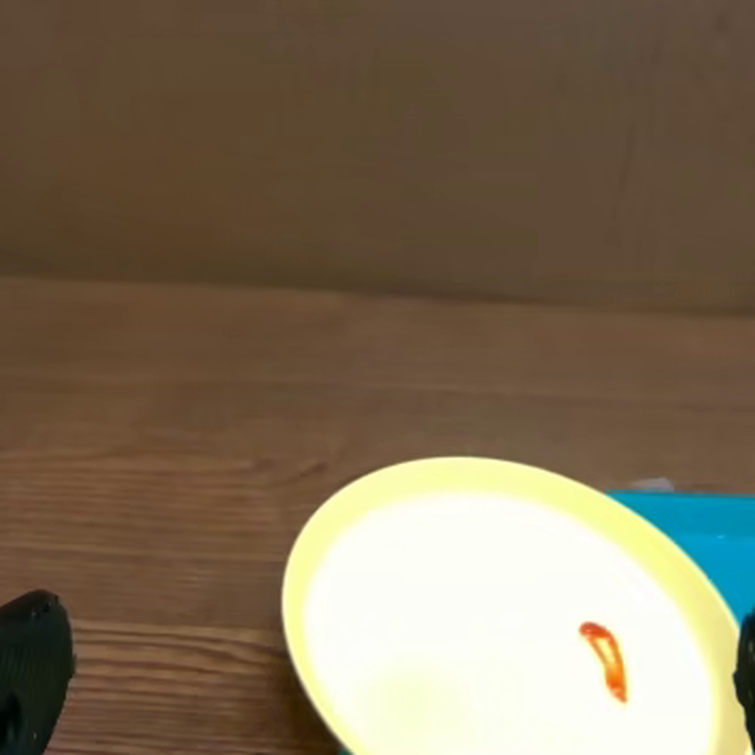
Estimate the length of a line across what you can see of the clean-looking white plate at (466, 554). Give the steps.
True size ~ 18.5 cm
Edge pixels: (283, 611), (728, 611)
Apparent size = 728 - 283 = 445 px
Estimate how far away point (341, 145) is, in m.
0.55
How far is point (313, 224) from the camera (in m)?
0.59
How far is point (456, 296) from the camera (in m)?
0.62
